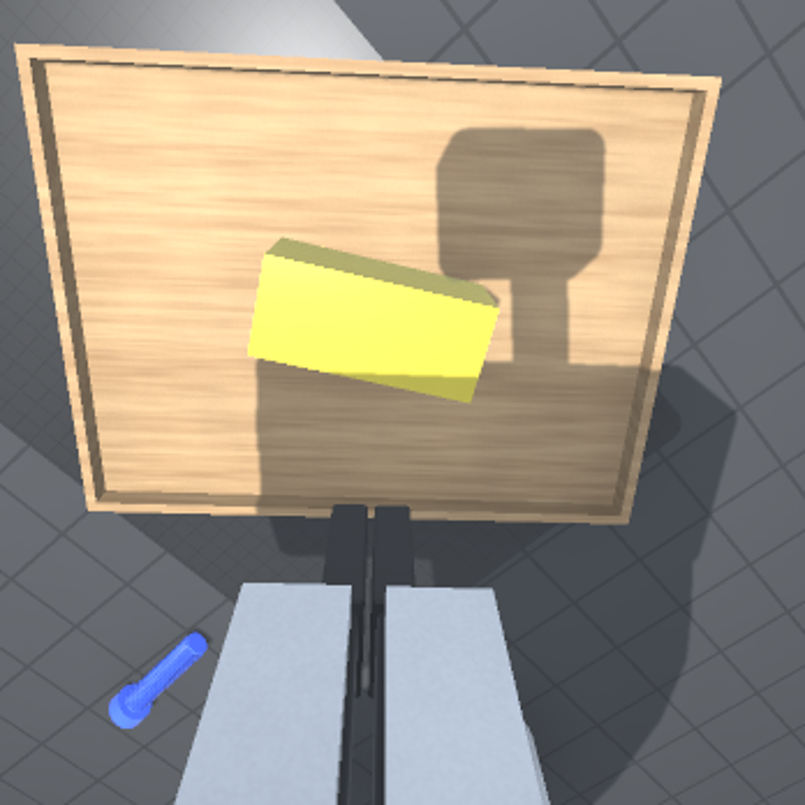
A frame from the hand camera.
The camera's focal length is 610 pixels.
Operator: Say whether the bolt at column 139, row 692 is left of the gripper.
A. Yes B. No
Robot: A
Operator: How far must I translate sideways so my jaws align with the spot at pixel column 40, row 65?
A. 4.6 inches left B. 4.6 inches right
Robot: A
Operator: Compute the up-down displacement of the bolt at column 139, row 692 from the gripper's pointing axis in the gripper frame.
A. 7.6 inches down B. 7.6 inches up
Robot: A
